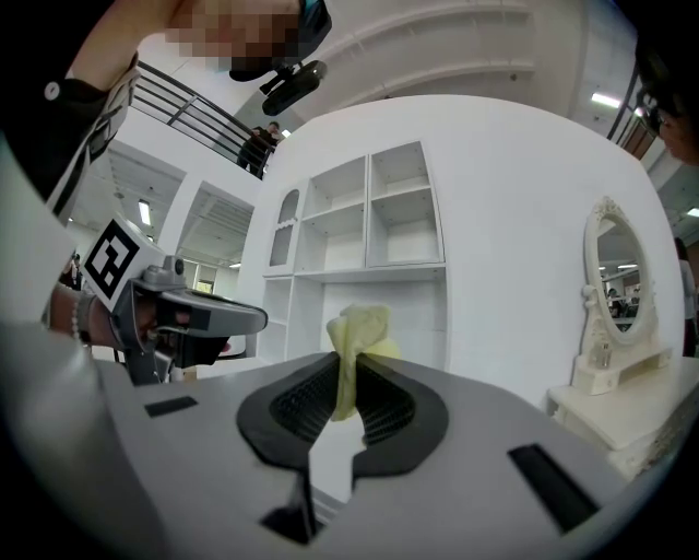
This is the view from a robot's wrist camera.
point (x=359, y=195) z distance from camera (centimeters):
103.8
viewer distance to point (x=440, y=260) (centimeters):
50.0
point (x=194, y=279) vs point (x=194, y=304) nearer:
point (x=194, y=304)
